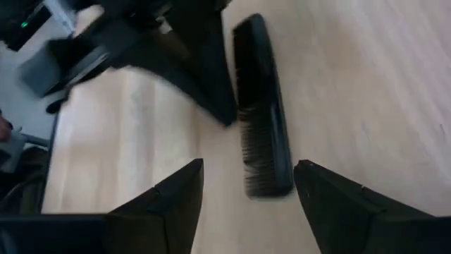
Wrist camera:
Q1. What up/down adjustment of the end effector, in its own frame, centers it on the flat black comb at (261, 106)?
A1. Up 2.0 cm.

Q2. Tell me how much farther the gripper must advance to line up with the flat black comb at (261, 106).
A2. 3.8 cm.

Q3. How far is the flat black comb at (261, 106) laterally from where the fingertips are?
A3. Right 1.0 cm.

